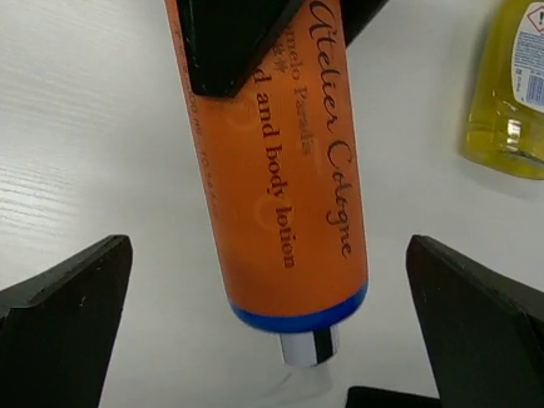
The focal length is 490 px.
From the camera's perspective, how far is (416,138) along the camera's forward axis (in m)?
0.375

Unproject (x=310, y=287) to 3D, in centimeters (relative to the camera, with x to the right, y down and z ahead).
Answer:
(1.3, 2.7, 16.2)

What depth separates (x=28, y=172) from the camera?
0.302m

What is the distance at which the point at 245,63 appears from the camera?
0.128 m

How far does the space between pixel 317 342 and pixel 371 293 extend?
0.206 meters

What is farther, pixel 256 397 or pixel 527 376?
pixel 256 397

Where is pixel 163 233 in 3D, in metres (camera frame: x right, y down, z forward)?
(-0.072, 0.019, 0.326)

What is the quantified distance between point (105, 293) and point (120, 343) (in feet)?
0.684

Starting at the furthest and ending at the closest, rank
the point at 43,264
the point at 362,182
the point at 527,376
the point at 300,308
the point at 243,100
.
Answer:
the point at 362,182, the point at 43,264, the point at 300,308, the point at 243,100, the point at 527,376

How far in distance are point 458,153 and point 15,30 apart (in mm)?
325

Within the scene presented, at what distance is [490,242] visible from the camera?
1.302ft

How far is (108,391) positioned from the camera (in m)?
0.320

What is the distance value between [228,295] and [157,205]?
160 millimetres

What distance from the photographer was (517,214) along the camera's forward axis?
404 mm

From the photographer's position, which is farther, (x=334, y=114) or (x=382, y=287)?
(x=382, y=287)

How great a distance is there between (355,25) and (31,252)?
24.2 centimetres

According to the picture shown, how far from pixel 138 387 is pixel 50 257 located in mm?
102

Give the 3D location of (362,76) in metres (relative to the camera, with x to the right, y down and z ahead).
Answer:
(0.068, -0.095, 0.361)

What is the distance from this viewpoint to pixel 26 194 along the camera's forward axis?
302 millimetres

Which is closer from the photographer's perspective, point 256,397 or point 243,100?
point 243,100

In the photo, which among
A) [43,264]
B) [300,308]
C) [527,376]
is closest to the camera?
[527,376]

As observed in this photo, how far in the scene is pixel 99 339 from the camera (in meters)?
0.126

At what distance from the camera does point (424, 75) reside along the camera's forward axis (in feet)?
1.232
